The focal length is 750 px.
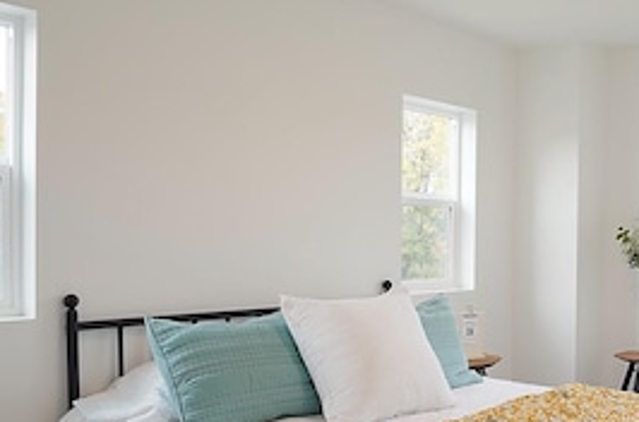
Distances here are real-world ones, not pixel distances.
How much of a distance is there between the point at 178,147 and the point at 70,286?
0.69m

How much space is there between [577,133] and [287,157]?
1.88 meters

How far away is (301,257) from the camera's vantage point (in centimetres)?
365

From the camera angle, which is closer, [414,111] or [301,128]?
[301,128]

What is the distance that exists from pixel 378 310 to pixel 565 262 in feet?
6.02

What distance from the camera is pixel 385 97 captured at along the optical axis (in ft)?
13.2

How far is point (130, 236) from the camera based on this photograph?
10.3ft

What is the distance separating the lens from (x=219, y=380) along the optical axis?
8.74ft

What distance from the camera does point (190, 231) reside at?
3294 mm

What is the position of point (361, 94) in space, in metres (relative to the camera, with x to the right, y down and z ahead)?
(0.24, -0.59, 3.92)

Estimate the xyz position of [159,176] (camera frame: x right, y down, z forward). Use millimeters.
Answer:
(-602, -128, 3225)

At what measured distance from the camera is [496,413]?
8.47 ft

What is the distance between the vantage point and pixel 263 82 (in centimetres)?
355

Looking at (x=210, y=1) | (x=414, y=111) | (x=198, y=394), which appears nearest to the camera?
(x=198, y=394)

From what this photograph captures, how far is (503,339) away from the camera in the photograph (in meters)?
4.58

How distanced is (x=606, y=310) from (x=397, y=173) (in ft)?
5.45

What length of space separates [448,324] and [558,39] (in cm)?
207

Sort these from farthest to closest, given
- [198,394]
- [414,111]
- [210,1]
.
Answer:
[414,111] > [210,1] > [198,394]

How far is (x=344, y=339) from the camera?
9.30 feet

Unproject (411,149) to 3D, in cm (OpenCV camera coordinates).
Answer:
(54, -35, 432)

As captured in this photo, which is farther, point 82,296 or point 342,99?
point 342,99

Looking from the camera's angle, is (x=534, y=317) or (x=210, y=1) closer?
(x=210, y=1)

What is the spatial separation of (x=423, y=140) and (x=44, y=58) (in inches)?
82.4
